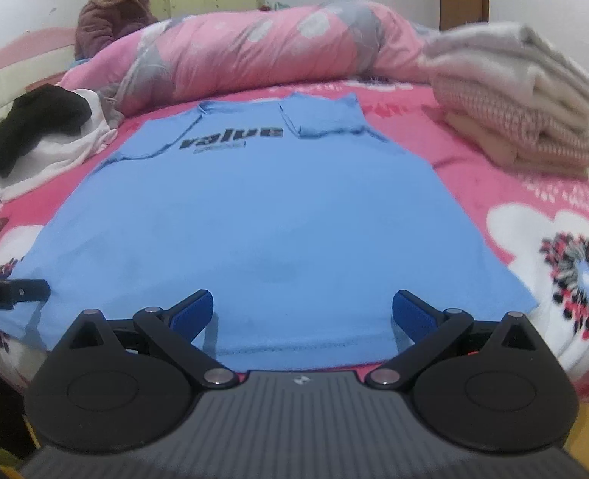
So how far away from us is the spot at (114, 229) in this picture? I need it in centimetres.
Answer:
23.1
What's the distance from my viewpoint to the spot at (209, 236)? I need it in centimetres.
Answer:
20.9
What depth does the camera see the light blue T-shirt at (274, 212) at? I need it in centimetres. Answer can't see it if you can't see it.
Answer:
22.6
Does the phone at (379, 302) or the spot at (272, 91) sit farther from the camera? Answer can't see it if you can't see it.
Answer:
can't see it
